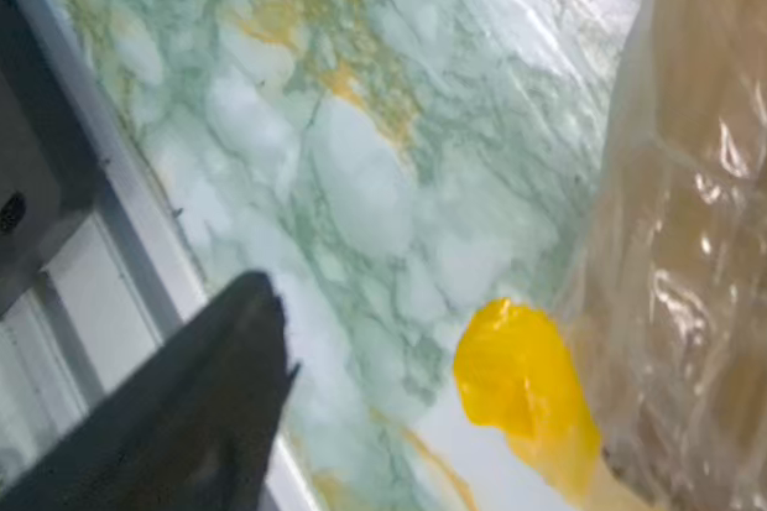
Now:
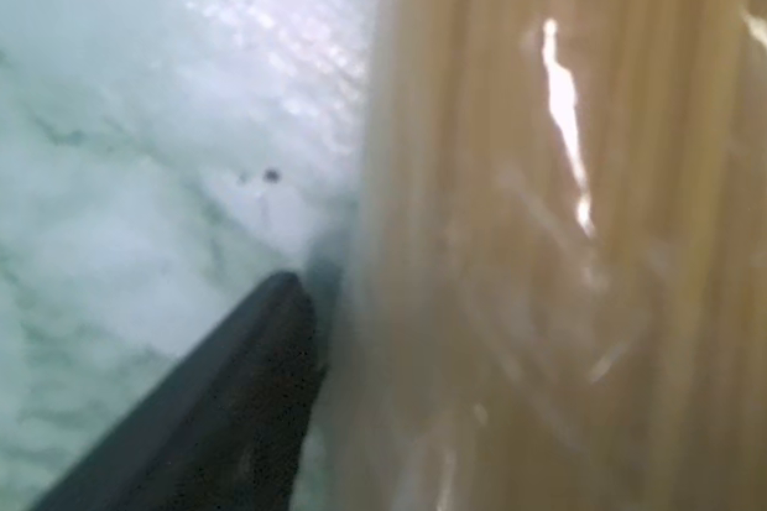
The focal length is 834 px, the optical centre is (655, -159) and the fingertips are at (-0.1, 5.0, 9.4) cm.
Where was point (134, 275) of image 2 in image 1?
[517, 6]
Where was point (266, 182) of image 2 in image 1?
out of view
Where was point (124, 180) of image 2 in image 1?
out of view
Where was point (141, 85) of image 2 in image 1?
out of view
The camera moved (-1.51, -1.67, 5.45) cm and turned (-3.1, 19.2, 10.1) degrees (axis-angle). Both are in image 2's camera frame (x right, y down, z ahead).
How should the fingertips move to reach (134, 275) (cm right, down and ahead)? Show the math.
Match in image 1: (517, 6)
Lens distortion: small
Without the rotation = (517, 6) rotated by (3.1, -19.2, -10.1) degrees = (238, 26)
Shift in y = 26 - 275 = -249 px
Pixels from centre = 26 - (-159) = 185 px
Depth = (focal length * move down - pixels from centre * move ahead) / shift = (834 * (-1.67) - 185 * 5.45) / (-249) = (-1392.78 - 1008.25) / (-249) = -2401.03 / (-249) = 9.6 cm
Right of the camera ≈ -6.1 cm
Down from the camera ≈ 4.8 cm
From the fingertips = (right, down, depth) - fingertips = (-6.1, 4.8, 9.6) - (-0.1, 5.0, 9.4) = (-6.0, -0.2, 0.2) cm
If I closed now, would that point be between the fingertips? no
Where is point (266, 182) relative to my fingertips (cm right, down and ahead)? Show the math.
Match in image 1: out of view, so can't triangulate
Estimated depth ≈ 9.9 cm
Right of the camera ≈ -4.7 cm
Down from the camera ≈ 3.8 cm
From the fingertips = (right, down, depth) - fingertips = (-4.7, 3.8, 9.9) - (-0.1, 5.0, 9.4) = (-4.6, -1.2, 0.5) cm
If I closed now, would that point be between the fingertips? maybe
